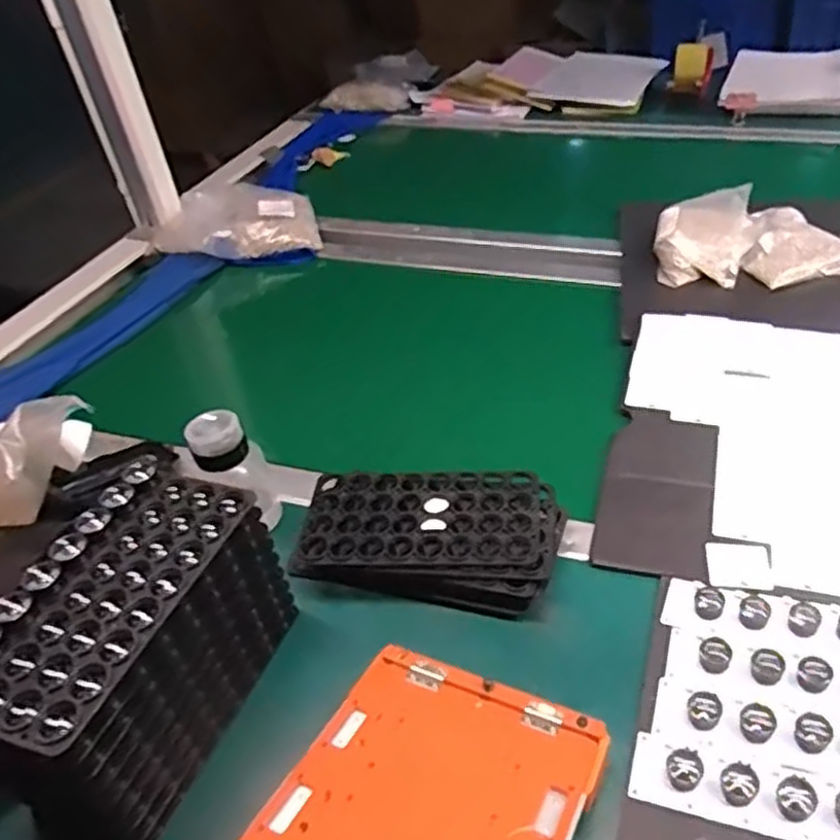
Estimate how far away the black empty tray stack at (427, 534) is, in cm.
62.7
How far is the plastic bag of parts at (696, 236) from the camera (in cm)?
96.9
